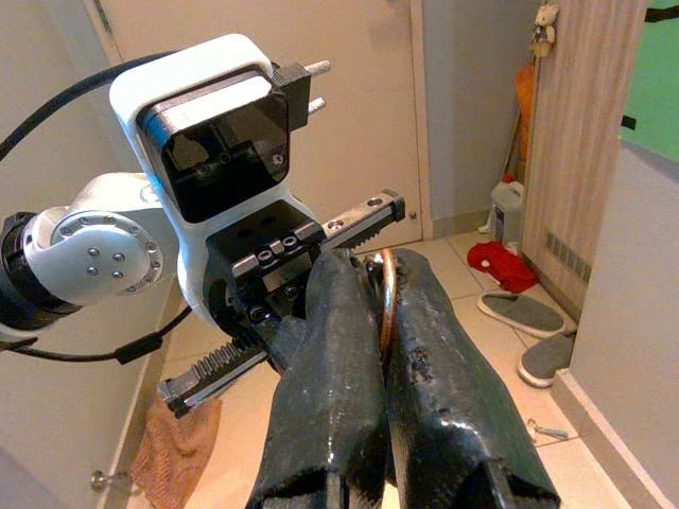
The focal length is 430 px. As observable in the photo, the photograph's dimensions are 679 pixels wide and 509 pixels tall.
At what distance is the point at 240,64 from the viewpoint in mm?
127

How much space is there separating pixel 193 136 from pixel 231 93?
0.017m

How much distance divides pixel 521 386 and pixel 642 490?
0.307 metres

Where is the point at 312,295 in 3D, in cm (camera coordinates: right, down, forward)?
(-0.5, 0.9, 8.5)

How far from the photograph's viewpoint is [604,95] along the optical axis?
90.6 centimetres

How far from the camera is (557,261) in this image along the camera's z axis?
117.3 cm

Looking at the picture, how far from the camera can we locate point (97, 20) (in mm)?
1182

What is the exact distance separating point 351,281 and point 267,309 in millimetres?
71

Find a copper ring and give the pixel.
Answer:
(385, 287)

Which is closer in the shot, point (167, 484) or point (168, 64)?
point (168, 64)

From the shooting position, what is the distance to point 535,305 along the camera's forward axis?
1.237 meters

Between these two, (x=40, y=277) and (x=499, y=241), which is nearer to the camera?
(x=40, y=277)

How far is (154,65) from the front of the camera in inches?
4.93

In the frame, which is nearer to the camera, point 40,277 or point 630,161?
point 40,277

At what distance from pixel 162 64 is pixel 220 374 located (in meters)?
0.106

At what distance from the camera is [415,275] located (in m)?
0.083

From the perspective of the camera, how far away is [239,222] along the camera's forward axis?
0.531ft

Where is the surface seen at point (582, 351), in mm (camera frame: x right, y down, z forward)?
(527, 220, 912)
